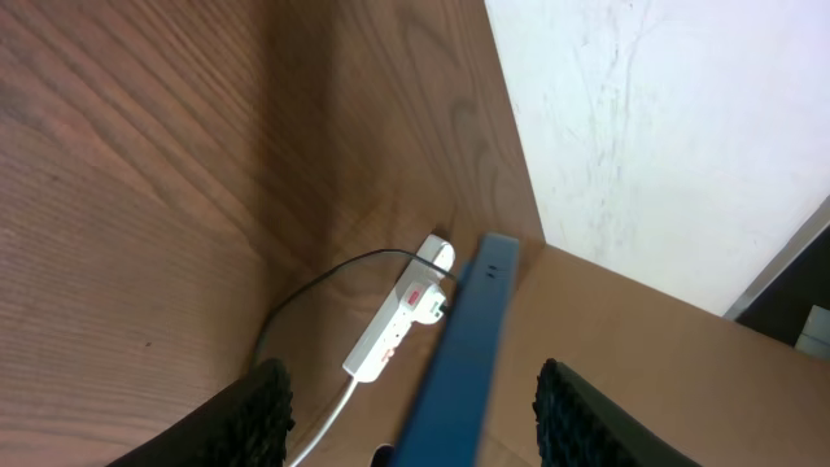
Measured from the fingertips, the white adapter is 42 cm away.
